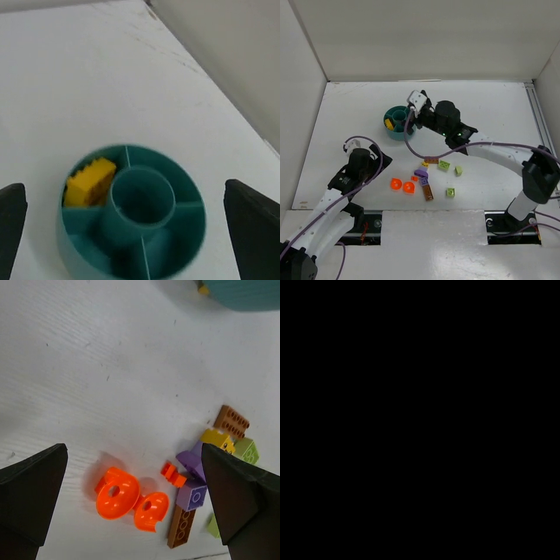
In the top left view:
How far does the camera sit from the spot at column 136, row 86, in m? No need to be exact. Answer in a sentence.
In camera coordinates, the spot at column 136, row 86 has a depth of 0.57 metres.
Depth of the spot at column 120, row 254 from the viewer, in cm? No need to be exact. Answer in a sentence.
Seen from the camera, the spot at column 120, row 254 lies at a depth of 35 centimetres.
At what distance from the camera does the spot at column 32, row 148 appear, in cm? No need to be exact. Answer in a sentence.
Relative to the camera, the spot at column 32, row 148 sits at a depth of 45 centimetres.
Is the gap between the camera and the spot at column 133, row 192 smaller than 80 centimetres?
Yes
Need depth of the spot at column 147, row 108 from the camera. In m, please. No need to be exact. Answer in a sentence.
Relative to the camera, the spot at column 147, row 108 sits at a depth of 0.55 metres.
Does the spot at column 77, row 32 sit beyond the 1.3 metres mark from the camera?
No
